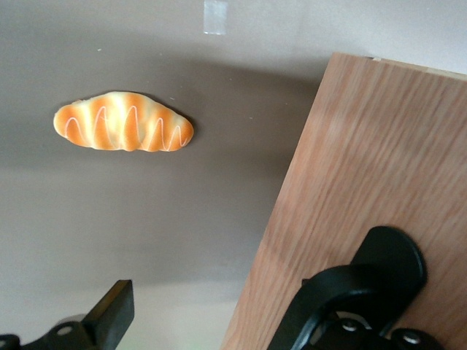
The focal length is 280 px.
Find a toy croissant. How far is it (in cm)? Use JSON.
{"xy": [124, 121], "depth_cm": 27.6}
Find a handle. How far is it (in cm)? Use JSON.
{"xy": [387, 255], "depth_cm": 11.8}
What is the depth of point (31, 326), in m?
0.421
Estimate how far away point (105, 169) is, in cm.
33.3
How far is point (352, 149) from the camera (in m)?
0.144
